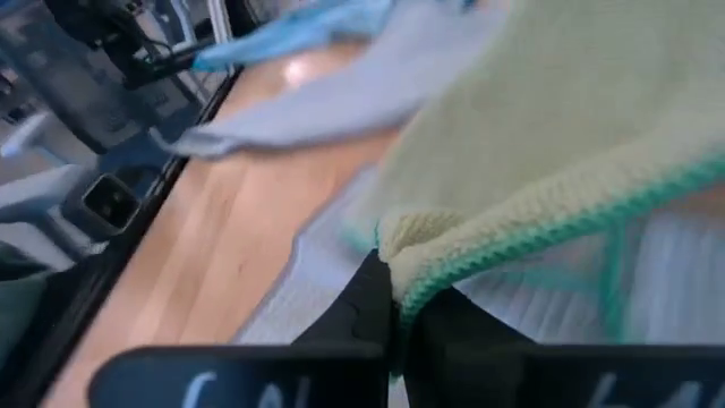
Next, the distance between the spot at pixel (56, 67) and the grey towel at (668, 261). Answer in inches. About 86.9 inches.
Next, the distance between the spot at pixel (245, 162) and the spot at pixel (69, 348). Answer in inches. About 7.9 inches.
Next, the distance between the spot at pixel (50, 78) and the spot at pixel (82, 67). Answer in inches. About 7.3 inches.
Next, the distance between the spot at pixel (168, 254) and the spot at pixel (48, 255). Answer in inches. About 24.3 inches.
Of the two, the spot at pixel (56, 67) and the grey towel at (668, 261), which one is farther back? The spot at pixel (56, 67) is farther.
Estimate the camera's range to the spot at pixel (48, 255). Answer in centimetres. Depth: 71.8 centimetres.
